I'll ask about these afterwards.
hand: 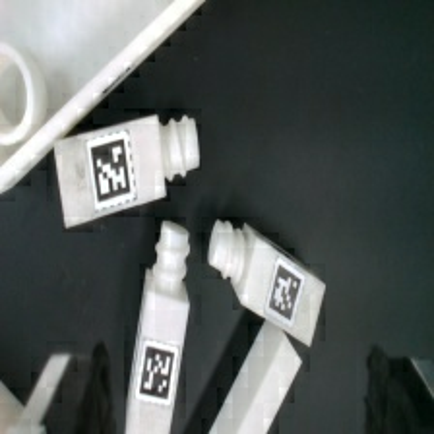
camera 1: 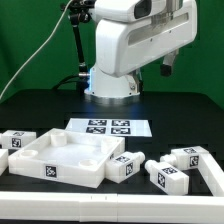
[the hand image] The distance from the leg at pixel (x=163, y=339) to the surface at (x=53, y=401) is 15 centimeters.
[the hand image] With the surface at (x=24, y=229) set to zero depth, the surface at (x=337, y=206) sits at 6 centimeters.
